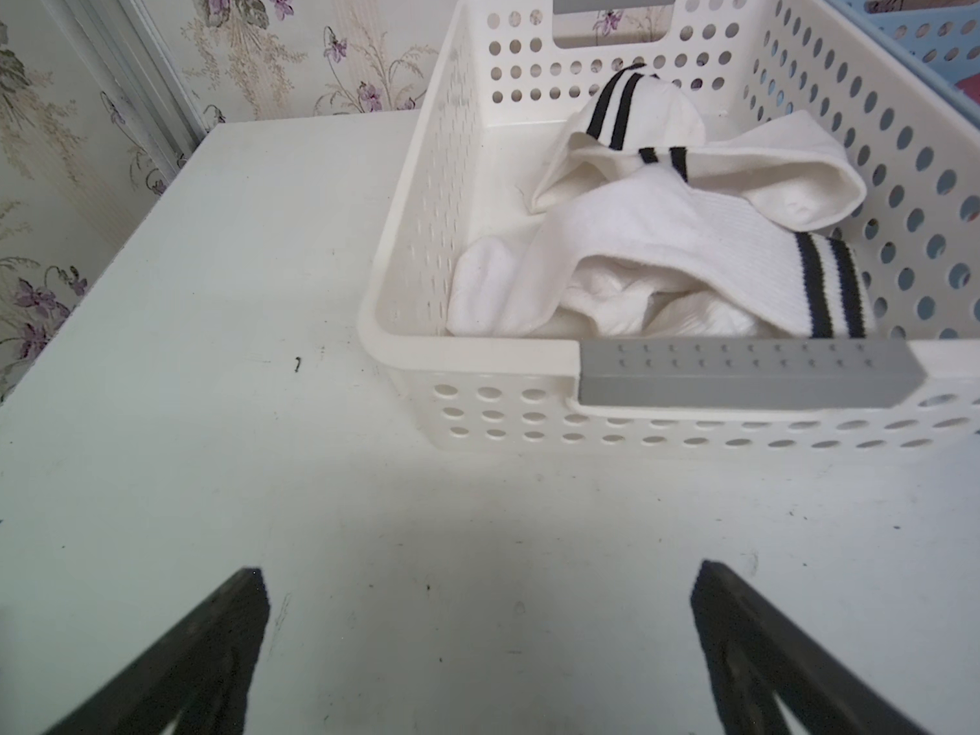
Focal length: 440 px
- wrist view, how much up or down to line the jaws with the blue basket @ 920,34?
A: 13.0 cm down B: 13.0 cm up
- B
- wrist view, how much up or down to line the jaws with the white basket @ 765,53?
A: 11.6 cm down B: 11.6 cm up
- B
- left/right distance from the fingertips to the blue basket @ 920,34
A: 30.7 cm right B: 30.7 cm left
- A
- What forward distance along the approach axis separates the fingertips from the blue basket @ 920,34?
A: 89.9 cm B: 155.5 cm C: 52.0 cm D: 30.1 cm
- D
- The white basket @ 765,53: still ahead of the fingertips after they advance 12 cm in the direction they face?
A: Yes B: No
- A
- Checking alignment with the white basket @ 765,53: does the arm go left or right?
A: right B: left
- A
